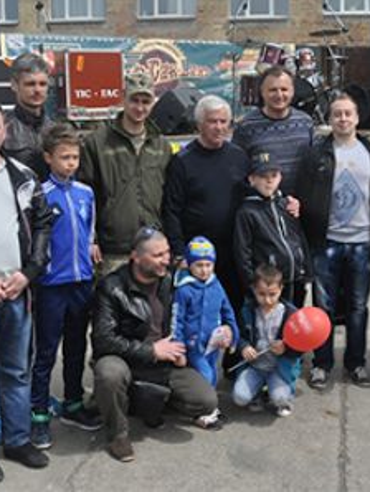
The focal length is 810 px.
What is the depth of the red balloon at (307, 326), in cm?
421.5
